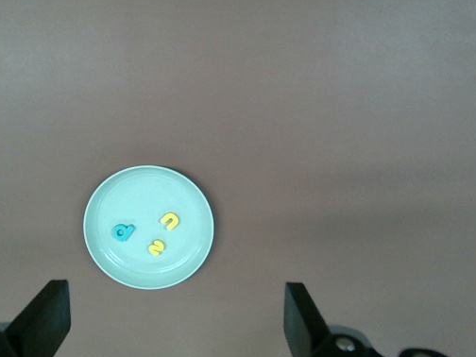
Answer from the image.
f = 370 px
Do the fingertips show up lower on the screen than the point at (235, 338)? no
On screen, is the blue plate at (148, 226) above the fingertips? yes
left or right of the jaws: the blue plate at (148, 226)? left
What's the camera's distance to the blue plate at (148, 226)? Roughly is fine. 58 centimetres
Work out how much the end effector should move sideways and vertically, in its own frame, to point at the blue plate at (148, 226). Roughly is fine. left 7 centimetres, down 10 centimetres
